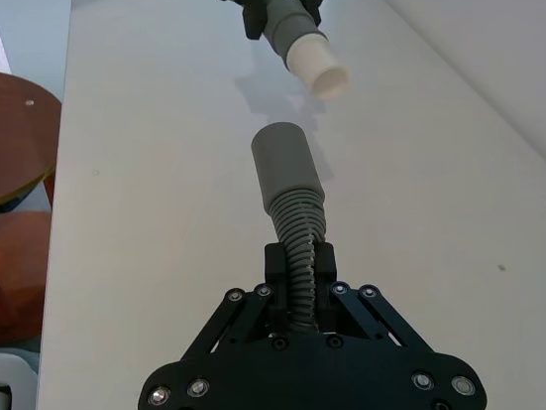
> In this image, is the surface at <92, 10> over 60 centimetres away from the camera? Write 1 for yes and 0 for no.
0
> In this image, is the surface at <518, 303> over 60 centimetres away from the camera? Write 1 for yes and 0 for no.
0
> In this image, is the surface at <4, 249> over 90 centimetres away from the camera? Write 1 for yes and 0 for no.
1
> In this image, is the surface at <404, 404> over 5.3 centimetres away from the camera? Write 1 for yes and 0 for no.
1
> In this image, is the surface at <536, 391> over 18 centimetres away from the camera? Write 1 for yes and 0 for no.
1
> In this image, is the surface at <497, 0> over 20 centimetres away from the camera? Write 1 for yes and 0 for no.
1
